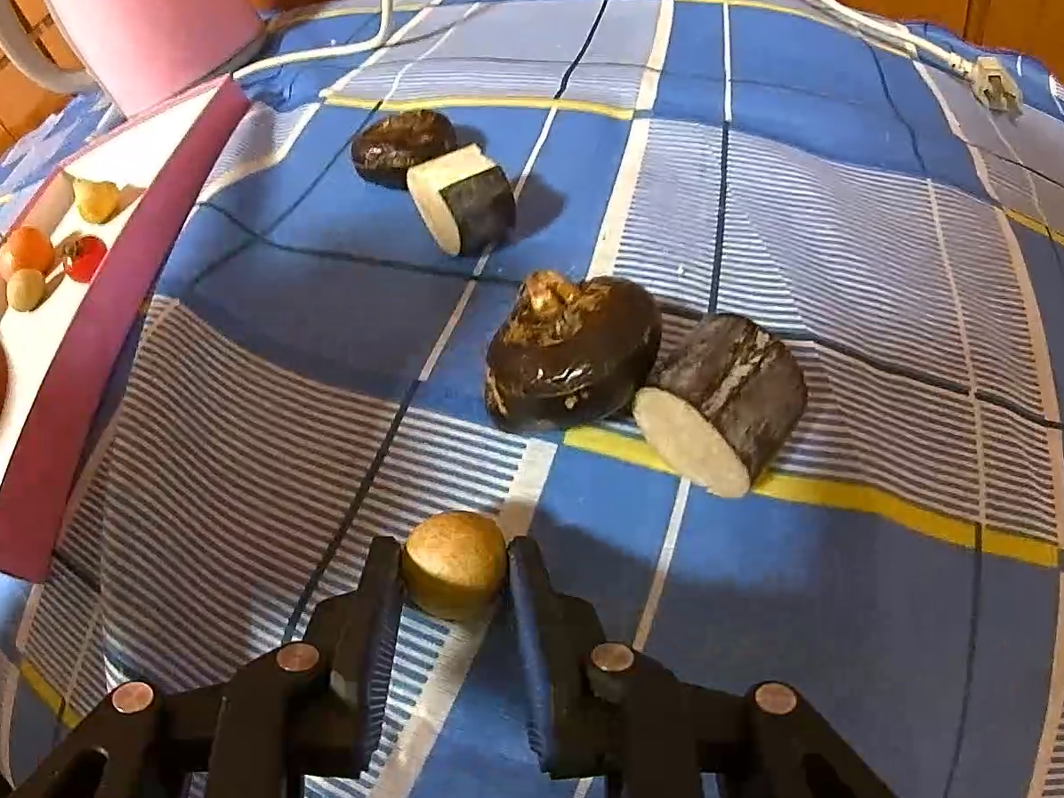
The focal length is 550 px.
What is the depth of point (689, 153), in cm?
18.6
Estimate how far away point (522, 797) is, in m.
0.095
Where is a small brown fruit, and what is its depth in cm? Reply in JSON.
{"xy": [454, 562], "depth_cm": 10.8}
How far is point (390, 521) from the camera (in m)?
0.138
